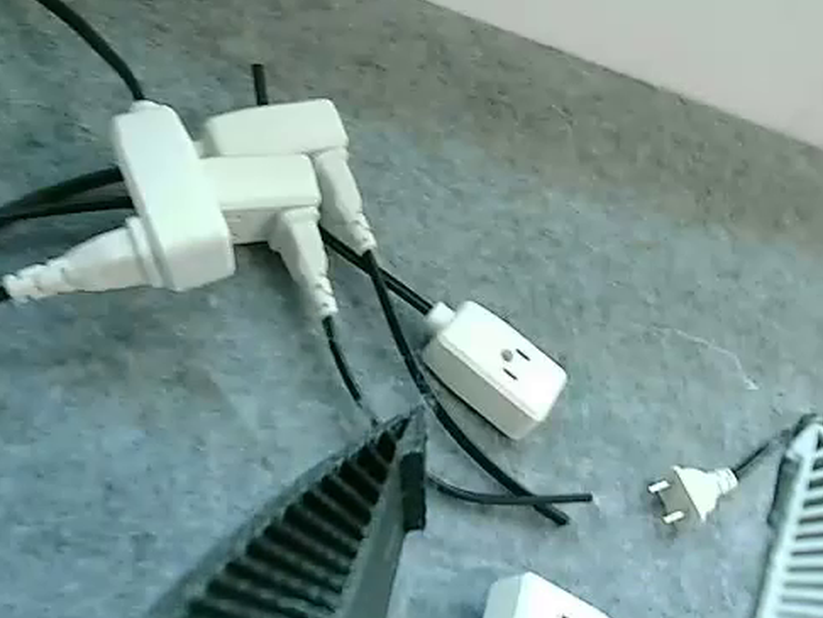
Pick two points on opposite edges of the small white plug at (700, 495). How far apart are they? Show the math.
Real size ≈ 2.9 cm
Opposite edges: (656, 495), (725, 495)
Size in the image = 725 − 656 = 69 px
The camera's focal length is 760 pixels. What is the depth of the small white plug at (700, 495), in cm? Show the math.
Distance = focal length × real size ÷ size in the image = 760 × 2.9 ÷ 69 = 31.9 cm
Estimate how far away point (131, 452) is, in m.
0.22
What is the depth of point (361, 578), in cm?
9.6
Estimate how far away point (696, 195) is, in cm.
42.9
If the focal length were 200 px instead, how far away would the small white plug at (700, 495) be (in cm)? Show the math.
Distance = focal length × real size ÷ size in the image = 200 × 2.9 ÷ 69 = 8.4 cm
